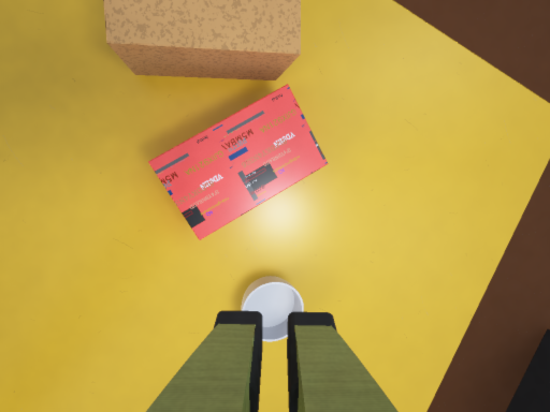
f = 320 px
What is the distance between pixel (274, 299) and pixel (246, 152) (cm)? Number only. 16.2
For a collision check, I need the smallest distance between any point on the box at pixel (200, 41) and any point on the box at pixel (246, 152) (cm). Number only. 1.2
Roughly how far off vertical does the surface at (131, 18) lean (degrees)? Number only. 90
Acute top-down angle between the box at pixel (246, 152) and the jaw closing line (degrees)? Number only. 30
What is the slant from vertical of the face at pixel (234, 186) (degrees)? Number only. 90
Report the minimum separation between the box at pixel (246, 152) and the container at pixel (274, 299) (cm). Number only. 7.4
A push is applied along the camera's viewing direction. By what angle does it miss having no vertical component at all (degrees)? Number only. 75
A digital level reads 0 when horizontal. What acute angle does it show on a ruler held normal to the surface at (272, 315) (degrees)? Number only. 90
